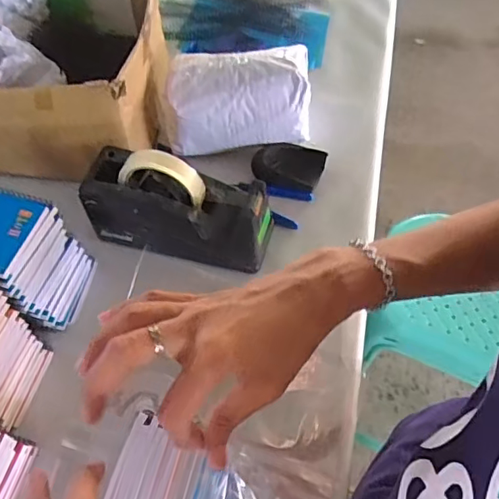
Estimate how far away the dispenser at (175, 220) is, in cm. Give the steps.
Endpoints: (79, 186), (272, 230)
Physical size ≈ 22.3 cm
Size in the image = √((272 - 79)² + (230 - 186)²) = 198 px
Focal length ≈ 520 px
Distance from the camera = focal length × physical size / size in the image = 520 × 22.3 / 198 = 58.6 cm
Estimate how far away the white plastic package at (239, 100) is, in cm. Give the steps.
Endpoints: (167, 96), (311, 96)
Physical size ≈ 18.9 cm
Size in the image = 311 - 167 = 144 px
Distance from the camera = focal length × physical size / size in the image = 520 × 18.9 / 144 = 68.2 cm
